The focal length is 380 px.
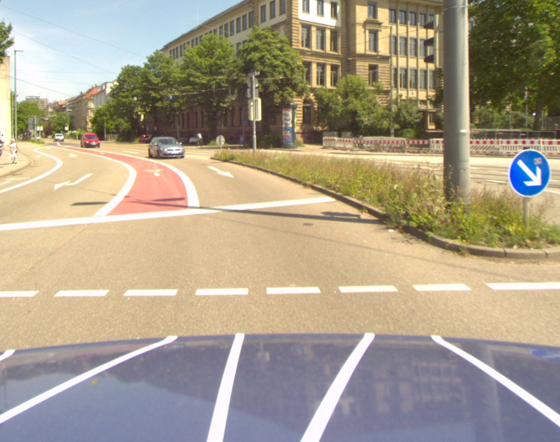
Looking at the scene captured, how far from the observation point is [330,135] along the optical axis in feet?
144

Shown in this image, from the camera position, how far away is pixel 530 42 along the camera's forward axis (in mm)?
33946

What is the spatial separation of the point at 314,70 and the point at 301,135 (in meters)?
8.36

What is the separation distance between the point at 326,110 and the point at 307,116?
2972 millimetres

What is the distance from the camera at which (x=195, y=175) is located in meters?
15.2

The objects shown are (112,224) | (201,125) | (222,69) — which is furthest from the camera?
(201,125)

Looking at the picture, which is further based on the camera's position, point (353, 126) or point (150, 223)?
point (353, 126)

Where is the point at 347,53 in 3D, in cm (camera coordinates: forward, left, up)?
(4789, -876, 2172)

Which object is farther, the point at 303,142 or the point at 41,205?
the point at 303,142

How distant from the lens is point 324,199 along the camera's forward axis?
9455mm

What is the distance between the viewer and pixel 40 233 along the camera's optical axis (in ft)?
22.1

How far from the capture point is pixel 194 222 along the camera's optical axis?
24.2 feet

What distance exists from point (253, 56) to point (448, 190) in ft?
108

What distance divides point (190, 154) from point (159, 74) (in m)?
36.7

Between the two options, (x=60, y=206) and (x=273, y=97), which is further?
(x=273, y=97)

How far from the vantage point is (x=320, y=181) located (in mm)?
9237

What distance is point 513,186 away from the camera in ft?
16.7

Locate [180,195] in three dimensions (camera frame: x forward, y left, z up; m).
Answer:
(10.67, 2.87, 0.72)

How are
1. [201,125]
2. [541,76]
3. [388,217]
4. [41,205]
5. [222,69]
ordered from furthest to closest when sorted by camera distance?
[201,125]
[222,69]
[541,76]
[41,205]
[388,217]

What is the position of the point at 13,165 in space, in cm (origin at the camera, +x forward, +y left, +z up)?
(2076, 1563, 310)

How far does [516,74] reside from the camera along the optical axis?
37528 mm

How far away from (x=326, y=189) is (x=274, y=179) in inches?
163

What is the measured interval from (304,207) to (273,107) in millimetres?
31885
